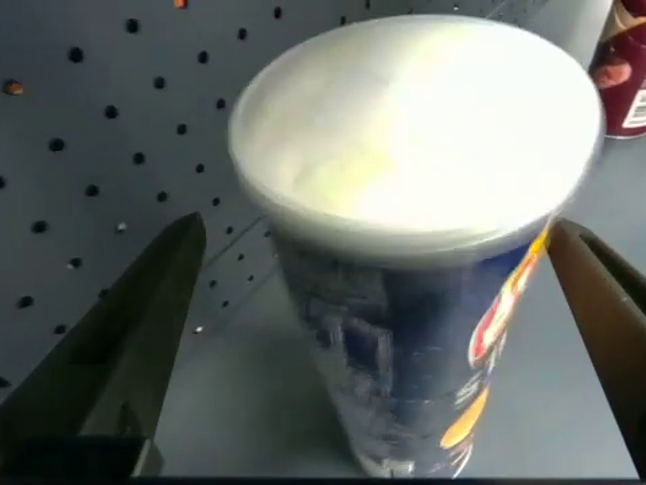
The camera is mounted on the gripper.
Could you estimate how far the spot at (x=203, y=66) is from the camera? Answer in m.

0.227

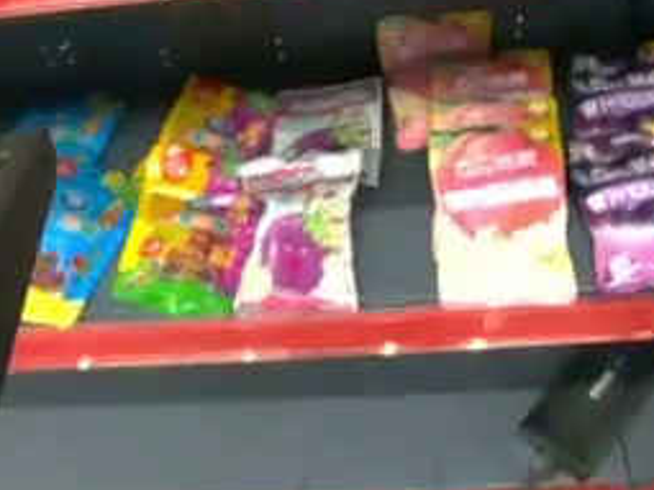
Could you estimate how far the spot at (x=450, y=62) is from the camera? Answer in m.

0.814

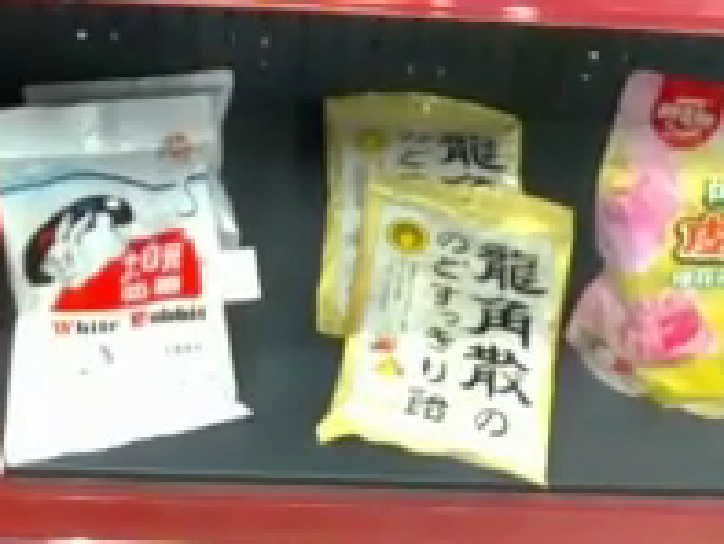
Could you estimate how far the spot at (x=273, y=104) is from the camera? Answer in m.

0.841

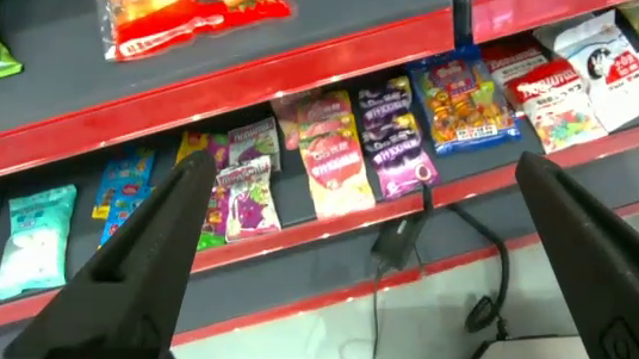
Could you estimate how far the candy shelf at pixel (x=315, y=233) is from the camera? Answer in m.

0.741

